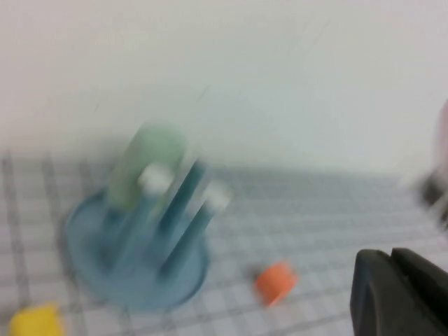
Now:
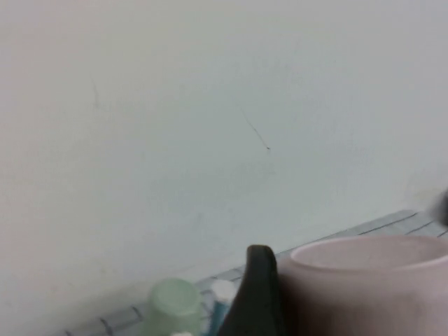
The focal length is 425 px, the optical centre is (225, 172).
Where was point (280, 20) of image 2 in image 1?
out of view
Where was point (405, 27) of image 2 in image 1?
out of view
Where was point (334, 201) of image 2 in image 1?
[346, 132]
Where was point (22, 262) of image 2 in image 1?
[44, 80]
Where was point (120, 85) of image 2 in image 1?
out of view
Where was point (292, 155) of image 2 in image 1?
[323, 68]
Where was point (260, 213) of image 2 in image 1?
[274, 118]
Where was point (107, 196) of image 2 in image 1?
[138, 41]
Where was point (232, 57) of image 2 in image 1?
out of view
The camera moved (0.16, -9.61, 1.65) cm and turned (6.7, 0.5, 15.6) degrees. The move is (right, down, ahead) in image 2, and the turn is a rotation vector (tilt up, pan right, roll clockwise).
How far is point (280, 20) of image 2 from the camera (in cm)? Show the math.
Match in image 1: out of view, so can't triangulate
Depth by eye ≈ 55.7 cm
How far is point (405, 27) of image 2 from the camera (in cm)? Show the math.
Match in image 1: out of view, so can't triangulate
Depth by eye ≈ 70.0 cm
